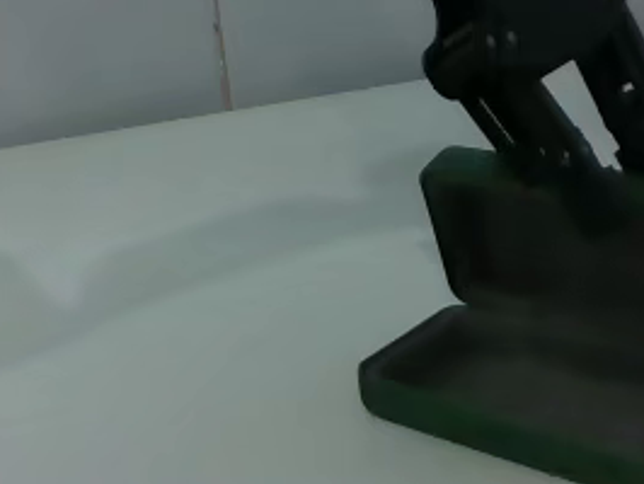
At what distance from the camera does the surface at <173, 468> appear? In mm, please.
496 mm
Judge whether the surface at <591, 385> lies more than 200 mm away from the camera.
Yes
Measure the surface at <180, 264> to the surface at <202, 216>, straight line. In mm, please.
53 mm
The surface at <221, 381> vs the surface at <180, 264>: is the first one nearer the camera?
Yes
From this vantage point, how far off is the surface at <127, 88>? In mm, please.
811 mm
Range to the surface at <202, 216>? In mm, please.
689 mm
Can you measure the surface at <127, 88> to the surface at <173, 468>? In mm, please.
359 mm
